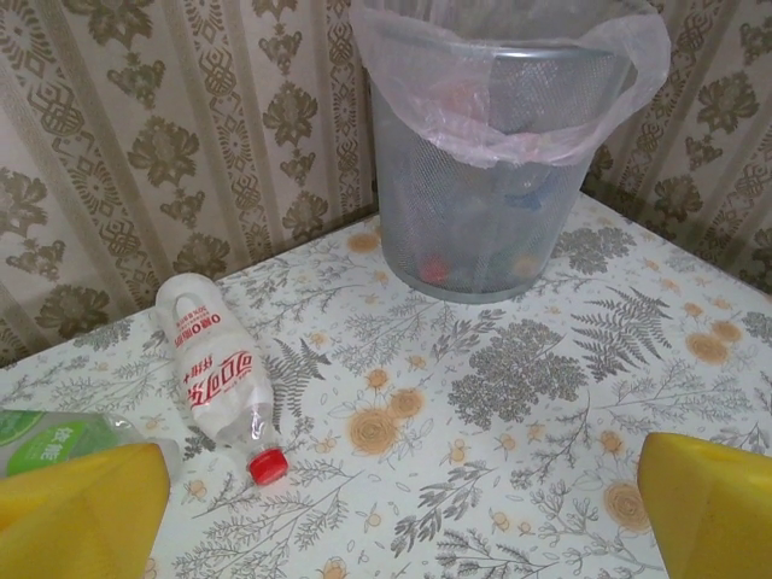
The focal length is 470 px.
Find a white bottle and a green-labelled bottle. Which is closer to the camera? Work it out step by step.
White bottle: pixel (217, 380), depth ≈ 41.1 cm
Green-labelled bottle: pixel (54, 440), depth ≈ 35.1 cm
Comparison: 35.1 < 41.1
Closer: green-labelled bottle
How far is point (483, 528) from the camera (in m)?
0.365
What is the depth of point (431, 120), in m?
0.372
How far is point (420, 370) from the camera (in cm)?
47.1
